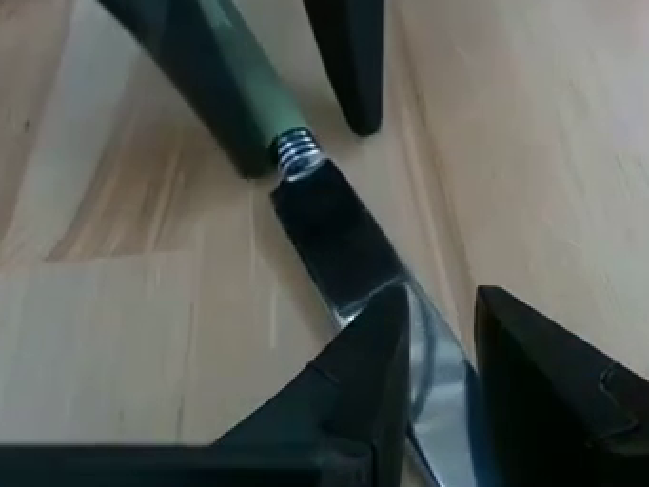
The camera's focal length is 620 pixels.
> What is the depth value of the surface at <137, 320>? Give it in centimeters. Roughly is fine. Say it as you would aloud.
Thirteen centimetres.
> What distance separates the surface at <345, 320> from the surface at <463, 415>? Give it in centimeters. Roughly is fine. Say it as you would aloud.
Three centimetres.
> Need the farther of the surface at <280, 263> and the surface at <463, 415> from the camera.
The surface at <280, 263>.
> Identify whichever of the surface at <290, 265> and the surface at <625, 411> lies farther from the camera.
The surface at <290, 265>.
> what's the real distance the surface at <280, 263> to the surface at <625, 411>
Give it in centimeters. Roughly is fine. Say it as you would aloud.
Nine centimetres.
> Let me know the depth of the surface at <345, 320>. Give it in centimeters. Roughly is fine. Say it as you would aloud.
Twelve centimetres.
